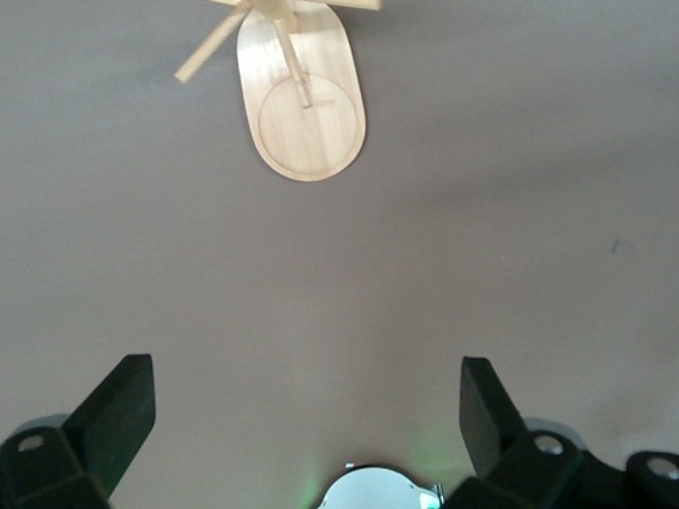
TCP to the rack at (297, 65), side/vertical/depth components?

Left by 1 inch; up by 6 inches; forward by 14 inches

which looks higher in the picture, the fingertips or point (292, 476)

The fingertips

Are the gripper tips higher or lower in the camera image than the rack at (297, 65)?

Lower

